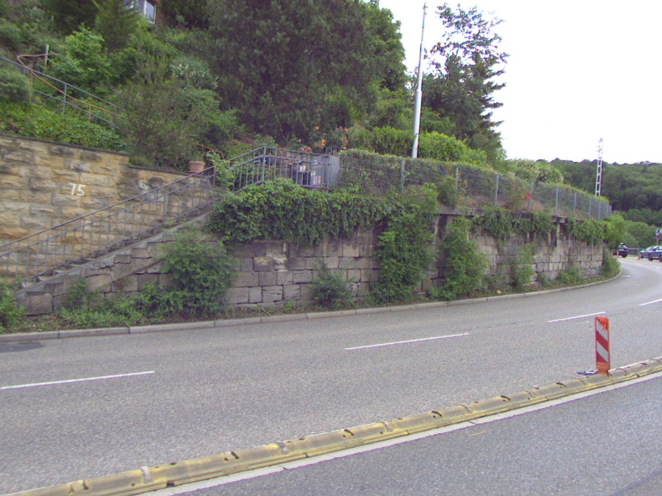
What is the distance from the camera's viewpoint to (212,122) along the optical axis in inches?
581

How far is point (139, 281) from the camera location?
9.73m

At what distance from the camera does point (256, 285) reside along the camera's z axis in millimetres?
11390

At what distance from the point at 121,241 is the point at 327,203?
15.7 ft

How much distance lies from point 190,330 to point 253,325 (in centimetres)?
129

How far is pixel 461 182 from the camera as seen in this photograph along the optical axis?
17.4 m

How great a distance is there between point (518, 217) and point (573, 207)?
22.0 feet

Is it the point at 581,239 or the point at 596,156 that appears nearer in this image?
the point at 581,239

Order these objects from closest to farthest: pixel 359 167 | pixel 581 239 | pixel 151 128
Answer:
pixel 151 128, pixel 359 167, pixel 581 239

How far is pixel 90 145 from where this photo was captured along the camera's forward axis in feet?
36.6

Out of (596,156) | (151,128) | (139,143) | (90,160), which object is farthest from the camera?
(596,156)

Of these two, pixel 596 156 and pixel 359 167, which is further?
pixel 596 156

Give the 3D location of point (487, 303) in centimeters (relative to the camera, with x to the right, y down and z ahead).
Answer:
(414, 143, 1483)

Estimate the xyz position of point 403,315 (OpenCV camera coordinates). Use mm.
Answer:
(1563, 1433, 11942)

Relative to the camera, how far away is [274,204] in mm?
11261

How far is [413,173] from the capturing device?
15.3 metres

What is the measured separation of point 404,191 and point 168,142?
20.5 ft

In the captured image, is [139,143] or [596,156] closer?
[139,143]

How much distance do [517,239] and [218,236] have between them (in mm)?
12472

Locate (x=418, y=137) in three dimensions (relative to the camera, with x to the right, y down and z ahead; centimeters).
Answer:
(339, -416, 2129)

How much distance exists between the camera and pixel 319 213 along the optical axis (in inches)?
480

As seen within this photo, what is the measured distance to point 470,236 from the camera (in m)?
15.8

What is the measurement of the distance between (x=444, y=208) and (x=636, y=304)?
5713mm
